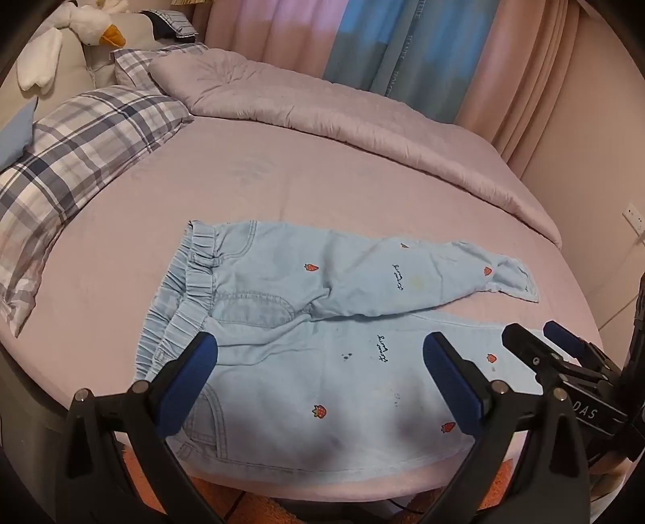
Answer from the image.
Out of the elastic waistband at (194, 266) and the pink bed sheet at (282, 173), which one is the farther away? Return JSON.
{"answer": "pink bed sheet"}
Measure the elastic waistband at (194, 266) to the surface at (277, 352), straight line. Report lengths in cm. Return JSON.
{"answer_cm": 12.2}
Can you tell if the surface at (307, 65) is closer to the camera than the folded lilac duvet at (363, 121)? Return JSON.
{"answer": false}
Depth estimate for the surface at (165, 380), please. Report lengths in cm. Return JSON.
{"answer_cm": 6.8}
camera to the surface at (367, 359) longer than camera to the surface at (155, 229)? Return JSON.
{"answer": false}
Work out how far the surface at (300, 298) is from the camera's viewpoint. Report lengths in cm. Return JSON.
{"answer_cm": 23.7}
What is the depth value of the surface at (277, 352) (cm)? Return JSON.
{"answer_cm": 22.5}
